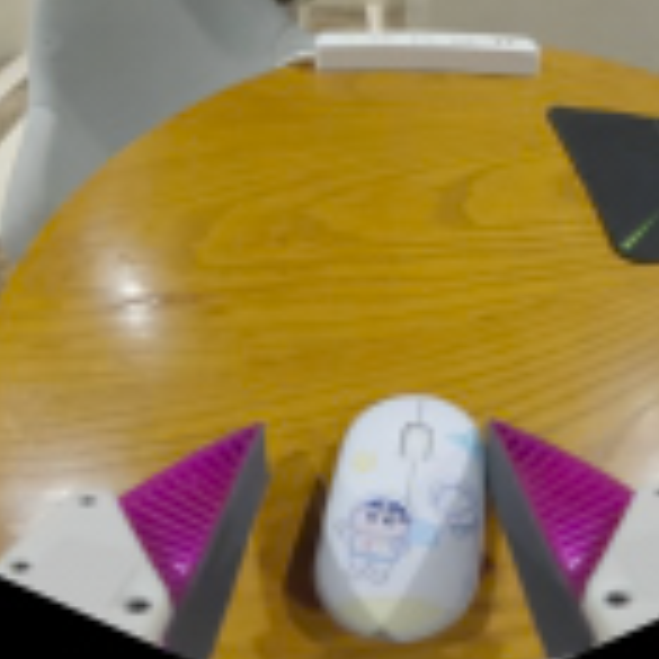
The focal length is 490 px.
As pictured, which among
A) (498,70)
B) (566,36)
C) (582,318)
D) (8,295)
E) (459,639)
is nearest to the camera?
(459,639)

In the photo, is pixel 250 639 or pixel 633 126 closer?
pixel 250 639

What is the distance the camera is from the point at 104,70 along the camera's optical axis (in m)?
0.814

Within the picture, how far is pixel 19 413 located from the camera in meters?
0.230

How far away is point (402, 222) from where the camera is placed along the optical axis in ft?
0.994

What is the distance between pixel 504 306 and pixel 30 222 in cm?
60.5

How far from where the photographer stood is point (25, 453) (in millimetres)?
216

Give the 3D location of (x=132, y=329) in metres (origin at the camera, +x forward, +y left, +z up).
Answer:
(0.265, 0.112, -0.003)

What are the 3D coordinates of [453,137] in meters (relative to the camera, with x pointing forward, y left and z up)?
(0.361, -0.097, 0.150)

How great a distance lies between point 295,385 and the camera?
0.237 metres

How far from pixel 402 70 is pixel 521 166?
0.192 meters

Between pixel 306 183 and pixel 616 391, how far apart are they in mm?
241

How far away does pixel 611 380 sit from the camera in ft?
0.719

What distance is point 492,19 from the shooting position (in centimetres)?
78.8

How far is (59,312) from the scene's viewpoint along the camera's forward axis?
275 mm

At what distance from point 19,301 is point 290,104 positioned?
28.8 centimetres

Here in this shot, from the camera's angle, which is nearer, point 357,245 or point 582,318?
point 582,318

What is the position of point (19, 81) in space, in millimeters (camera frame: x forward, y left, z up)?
(2573, 2214, 1564)

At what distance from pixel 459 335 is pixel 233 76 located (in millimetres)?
924

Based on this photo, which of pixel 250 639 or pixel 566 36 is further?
pixel 566 36

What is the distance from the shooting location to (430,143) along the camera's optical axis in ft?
1.172

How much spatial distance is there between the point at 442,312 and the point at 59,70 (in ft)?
3.017

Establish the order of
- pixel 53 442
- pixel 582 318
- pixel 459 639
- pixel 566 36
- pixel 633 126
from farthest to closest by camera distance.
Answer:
pixel 566 36
pixel 633 126
pixel 582 318
pixel 53 442
pixel 459 639
